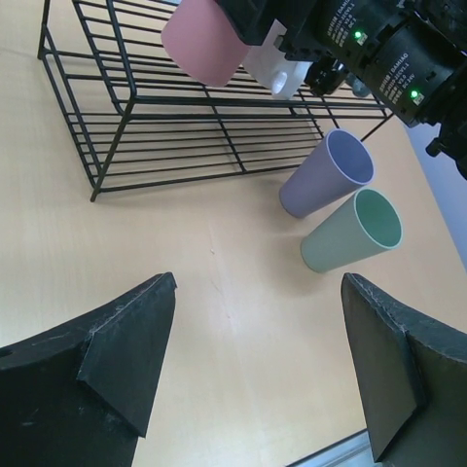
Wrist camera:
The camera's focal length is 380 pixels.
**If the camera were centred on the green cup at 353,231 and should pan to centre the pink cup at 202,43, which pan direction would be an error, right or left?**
right

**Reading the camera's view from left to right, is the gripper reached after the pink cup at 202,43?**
yes

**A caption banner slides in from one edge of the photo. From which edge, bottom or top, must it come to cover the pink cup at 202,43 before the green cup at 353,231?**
top

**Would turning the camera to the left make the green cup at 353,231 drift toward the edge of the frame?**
yes

